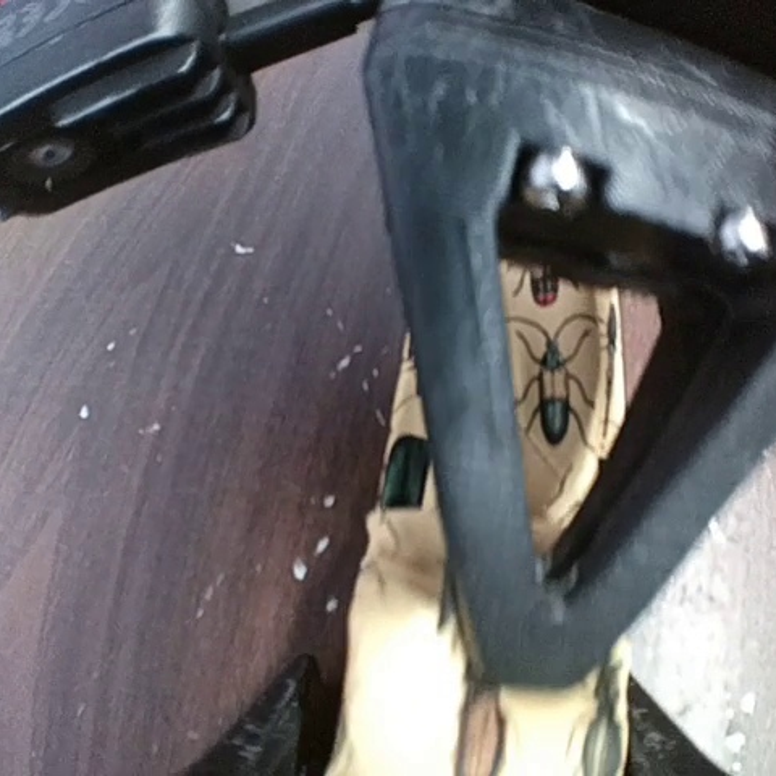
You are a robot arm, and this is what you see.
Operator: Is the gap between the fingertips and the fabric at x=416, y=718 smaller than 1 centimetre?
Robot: no
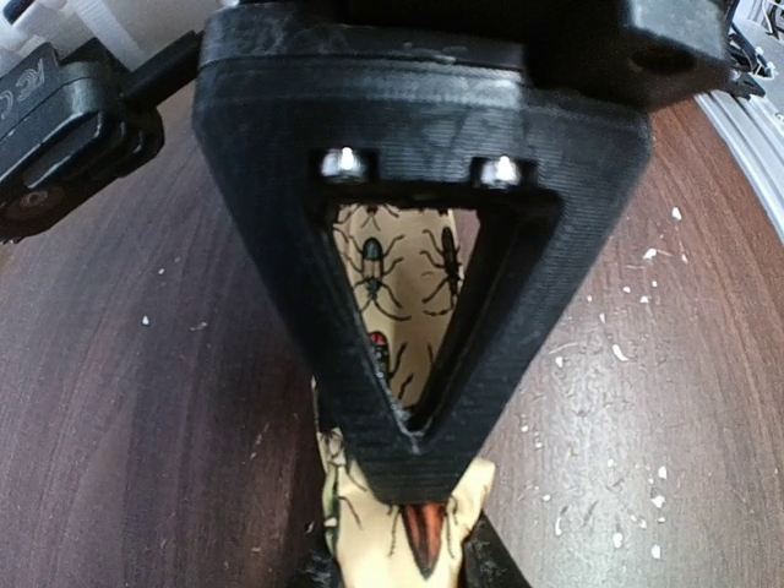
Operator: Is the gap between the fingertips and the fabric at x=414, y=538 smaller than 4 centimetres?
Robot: yes
